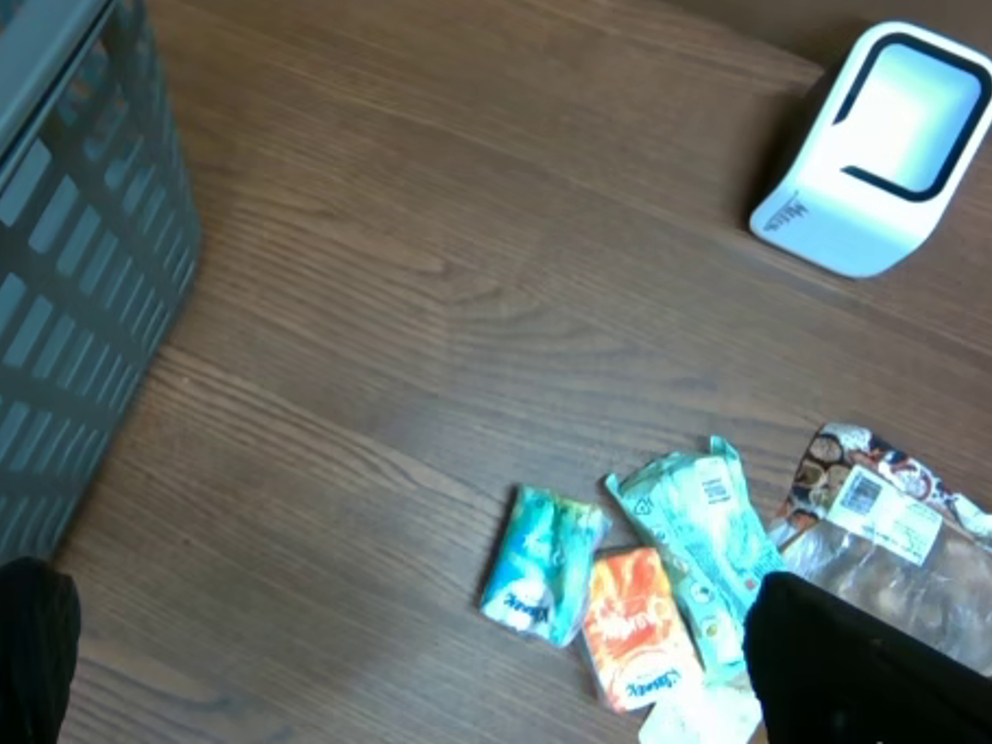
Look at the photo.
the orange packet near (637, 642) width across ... 5.2 cm
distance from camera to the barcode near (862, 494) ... 40.4 cm
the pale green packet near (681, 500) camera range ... 40.2 cm
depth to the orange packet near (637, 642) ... 37.7 cm
